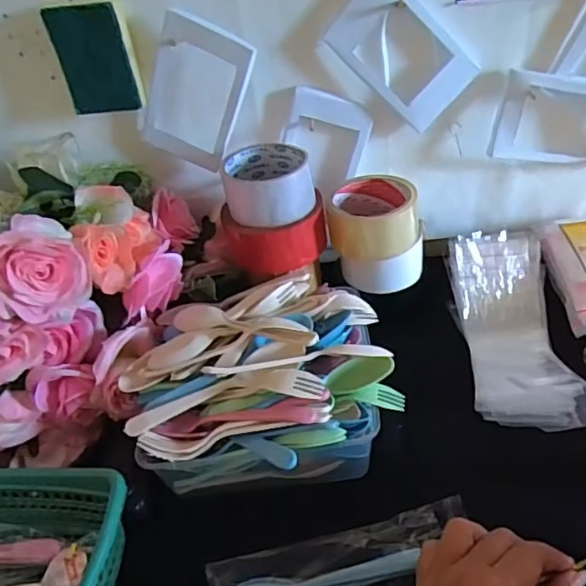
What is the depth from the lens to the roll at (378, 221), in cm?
59.5
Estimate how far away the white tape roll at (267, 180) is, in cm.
57.1
